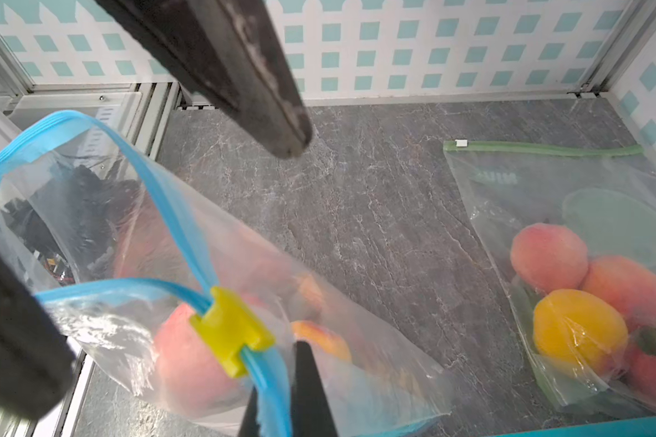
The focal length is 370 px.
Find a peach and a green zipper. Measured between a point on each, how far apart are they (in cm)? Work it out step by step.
Peach: pixel (550, 263), depth ≈ 39.1 cm
Green zipper: pixel (502, 147), depth ≈ 53.0 cm
Gap in the image plane ≈ 12.4 cm
Depth gap = 53.0 - 39.1 = 13.9 cm
Straight-line distance = √(gap in the image plane² + depth gap²) = √(12.4² + 13.9²) = 18.6 cm
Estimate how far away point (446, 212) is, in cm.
49.2
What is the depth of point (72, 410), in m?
0.386
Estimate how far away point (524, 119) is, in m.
0.574
